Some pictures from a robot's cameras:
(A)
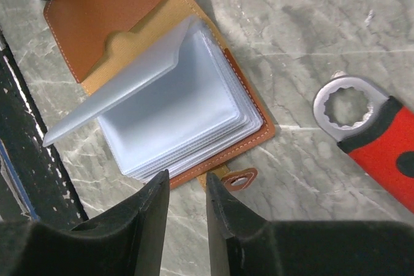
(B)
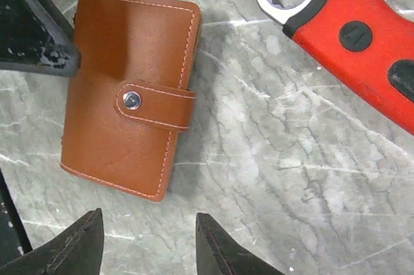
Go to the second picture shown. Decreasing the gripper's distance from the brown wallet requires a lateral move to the left.
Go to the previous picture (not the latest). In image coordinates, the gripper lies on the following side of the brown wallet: right.
